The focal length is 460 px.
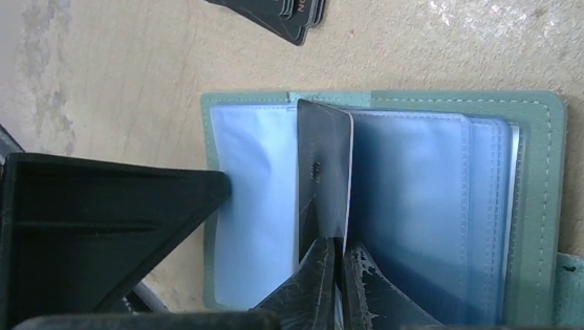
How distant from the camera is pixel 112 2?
0.28 metres

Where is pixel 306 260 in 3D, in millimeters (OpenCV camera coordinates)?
(4, 24, 115)

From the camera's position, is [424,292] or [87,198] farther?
[87,198]

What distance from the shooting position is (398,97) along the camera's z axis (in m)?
0.14

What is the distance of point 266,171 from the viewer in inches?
7.37

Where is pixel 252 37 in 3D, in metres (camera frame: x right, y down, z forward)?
(-0.016, -0.052, 0.191)

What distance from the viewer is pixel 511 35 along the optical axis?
114 mm

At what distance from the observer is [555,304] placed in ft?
0.36

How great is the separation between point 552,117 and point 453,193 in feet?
0.11

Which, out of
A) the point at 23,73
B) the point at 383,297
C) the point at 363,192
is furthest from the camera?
the point at 23,73

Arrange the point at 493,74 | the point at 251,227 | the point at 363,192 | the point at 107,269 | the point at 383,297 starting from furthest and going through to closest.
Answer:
the point at 251,227, the point at 107,269, the point at 363,192, the point at 493,74, the point at 383,297

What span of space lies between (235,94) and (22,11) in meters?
0.28

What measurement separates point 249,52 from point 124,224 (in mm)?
84

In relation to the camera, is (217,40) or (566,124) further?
(217,40)

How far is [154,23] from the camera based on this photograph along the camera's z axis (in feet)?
0.81

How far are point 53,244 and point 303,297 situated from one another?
11.6 cm

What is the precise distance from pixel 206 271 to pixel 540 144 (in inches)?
7.12

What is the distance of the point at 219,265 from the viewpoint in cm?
21.9

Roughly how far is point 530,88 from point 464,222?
0.130 ft

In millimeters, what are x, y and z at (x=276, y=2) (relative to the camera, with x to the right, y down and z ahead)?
(-5, -58, 166)

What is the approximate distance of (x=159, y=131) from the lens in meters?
0.26

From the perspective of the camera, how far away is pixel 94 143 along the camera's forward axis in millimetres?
326

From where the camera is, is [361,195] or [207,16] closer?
[361,195]
